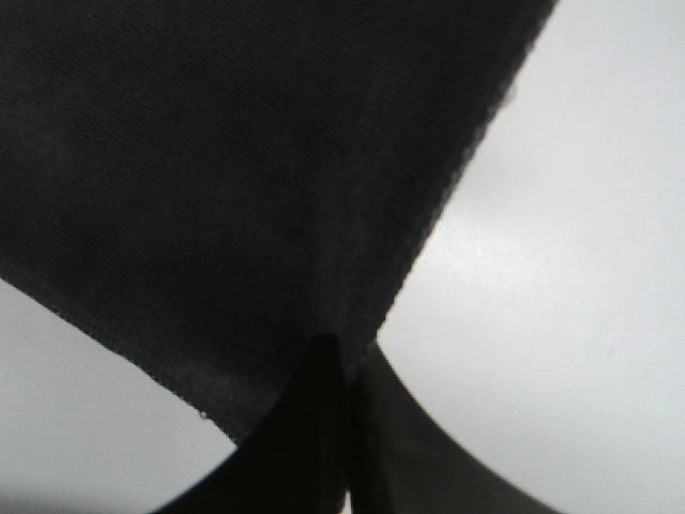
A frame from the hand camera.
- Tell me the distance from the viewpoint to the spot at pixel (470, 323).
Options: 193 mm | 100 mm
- 193 mm
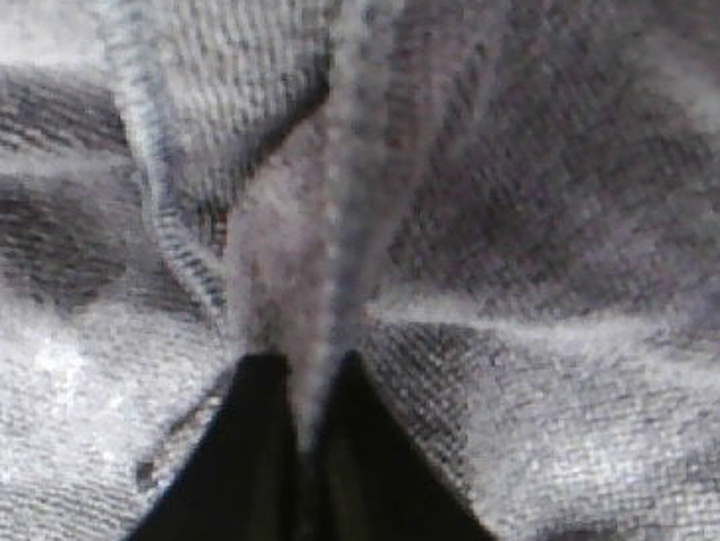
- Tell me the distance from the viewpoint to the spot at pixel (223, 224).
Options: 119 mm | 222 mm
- 119 mm
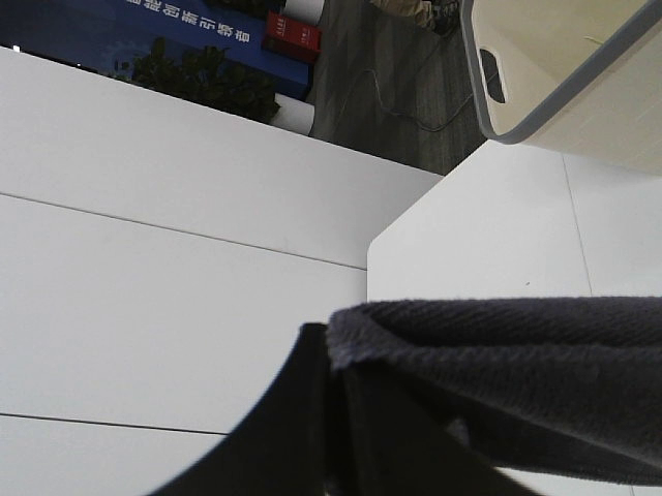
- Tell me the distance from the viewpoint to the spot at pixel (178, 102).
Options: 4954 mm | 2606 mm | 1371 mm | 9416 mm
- 1371 mm
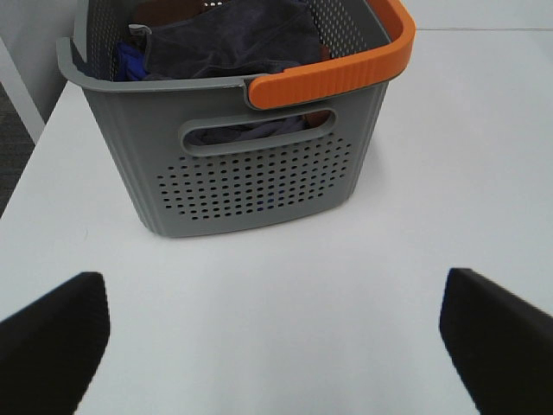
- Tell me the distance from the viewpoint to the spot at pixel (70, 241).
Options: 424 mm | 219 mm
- 424 mm
